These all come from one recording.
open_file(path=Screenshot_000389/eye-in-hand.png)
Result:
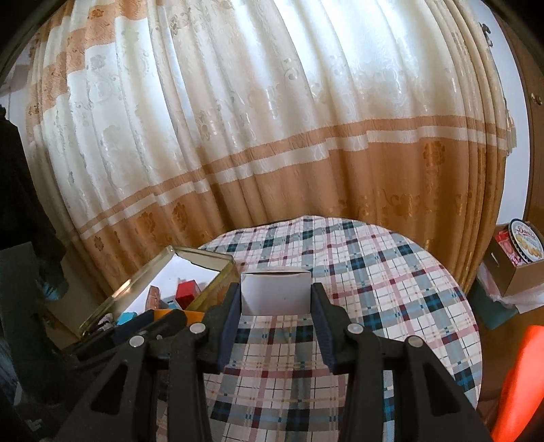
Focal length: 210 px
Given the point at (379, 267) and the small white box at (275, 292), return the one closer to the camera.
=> The small white box at (275, 292)
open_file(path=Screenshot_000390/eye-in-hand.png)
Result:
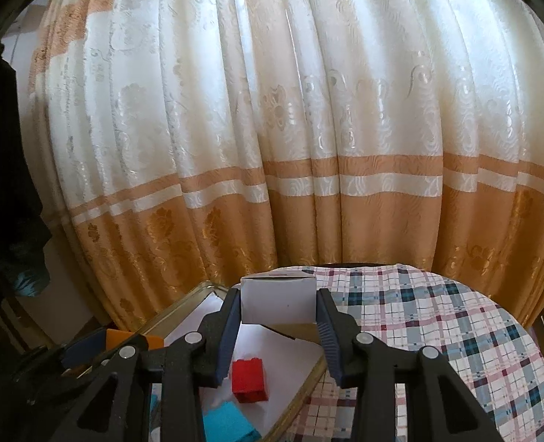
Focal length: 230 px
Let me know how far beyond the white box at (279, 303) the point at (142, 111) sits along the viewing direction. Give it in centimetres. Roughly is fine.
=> 34 cm
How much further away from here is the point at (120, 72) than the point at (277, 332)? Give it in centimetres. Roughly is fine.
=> 12 cm
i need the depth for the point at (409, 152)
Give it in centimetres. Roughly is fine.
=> 30 cm
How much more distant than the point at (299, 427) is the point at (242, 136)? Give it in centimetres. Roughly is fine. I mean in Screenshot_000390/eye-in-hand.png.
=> 23 cm
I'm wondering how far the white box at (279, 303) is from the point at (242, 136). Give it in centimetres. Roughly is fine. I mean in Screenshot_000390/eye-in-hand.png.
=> 34 cm
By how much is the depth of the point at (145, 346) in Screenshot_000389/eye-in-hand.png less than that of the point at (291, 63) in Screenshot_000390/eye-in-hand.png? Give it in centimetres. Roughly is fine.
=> 25 cm
